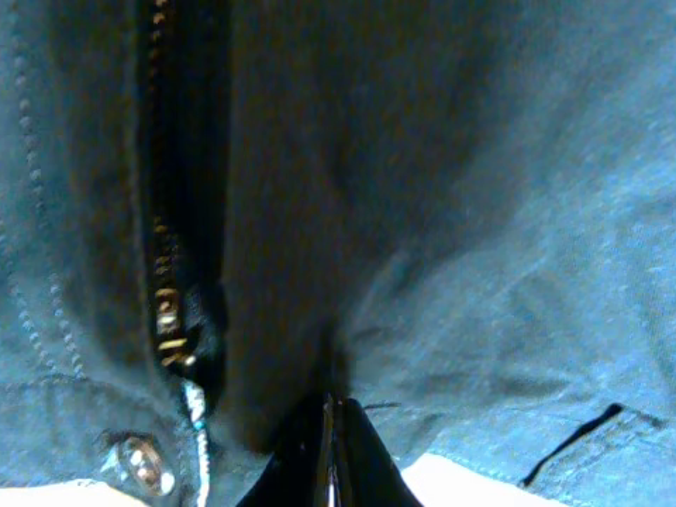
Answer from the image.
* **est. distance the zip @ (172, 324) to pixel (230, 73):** 50 millimetres
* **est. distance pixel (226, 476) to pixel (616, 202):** 107 millimetres
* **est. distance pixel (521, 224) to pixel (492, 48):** 35 millimetres
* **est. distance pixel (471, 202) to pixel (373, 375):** 45 millimetres
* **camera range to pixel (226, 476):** 107 millimetres
